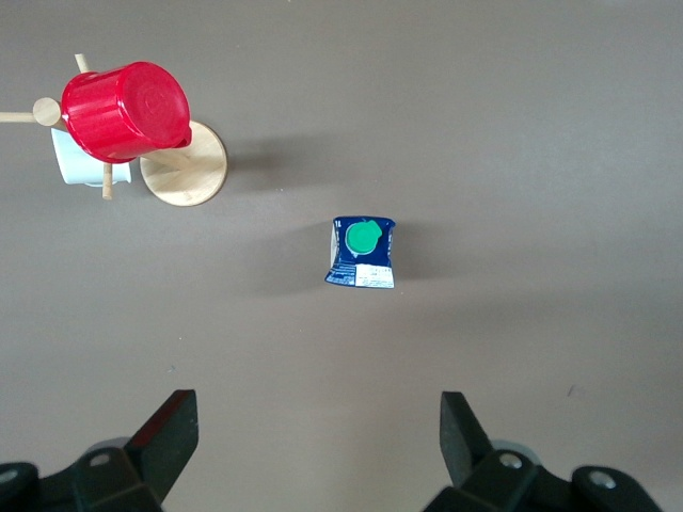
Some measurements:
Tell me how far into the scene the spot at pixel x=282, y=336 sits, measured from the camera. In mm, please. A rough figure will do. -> ~627 millimeters
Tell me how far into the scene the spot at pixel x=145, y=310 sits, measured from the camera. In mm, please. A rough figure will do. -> ~621 millimeters
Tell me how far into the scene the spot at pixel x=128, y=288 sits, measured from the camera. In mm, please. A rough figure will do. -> ~618 millimeters
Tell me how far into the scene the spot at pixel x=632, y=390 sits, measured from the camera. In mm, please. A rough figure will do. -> ~639 millimeters
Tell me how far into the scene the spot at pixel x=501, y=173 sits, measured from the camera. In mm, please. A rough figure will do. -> ~609 millimeters
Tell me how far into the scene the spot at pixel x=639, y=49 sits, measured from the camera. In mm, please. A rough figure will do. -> ~596 millimeters
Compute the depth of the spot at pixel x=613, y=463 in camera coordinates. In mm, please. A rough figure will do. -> ~649 millimeters
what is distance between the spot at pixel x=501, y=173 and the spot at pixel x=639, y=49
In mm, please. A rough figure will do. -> ~266 millimeters
